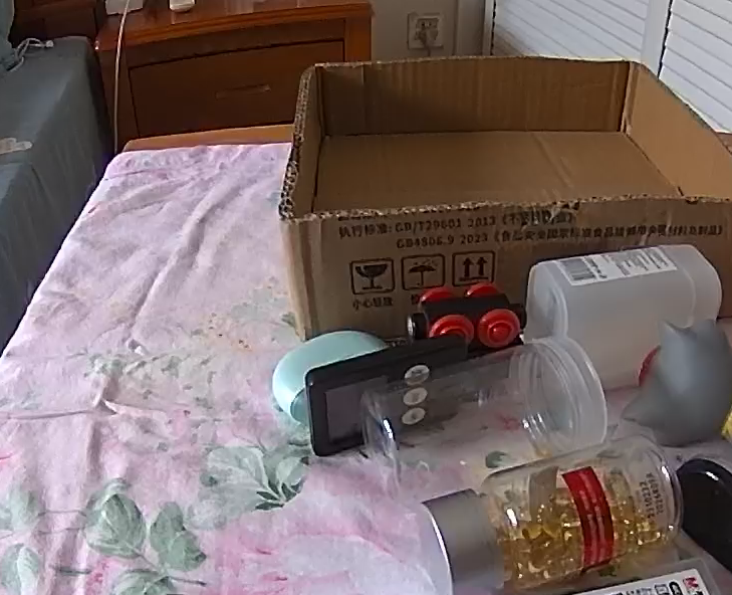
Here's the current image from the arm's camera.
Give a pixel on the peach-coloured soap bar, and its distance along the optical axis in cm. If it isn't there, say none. none
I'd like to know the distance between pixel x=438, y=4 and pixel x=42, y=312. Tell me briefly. About 142.7 centimetres apart.
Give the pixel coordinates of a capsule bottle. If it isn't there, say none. x=552, y=530
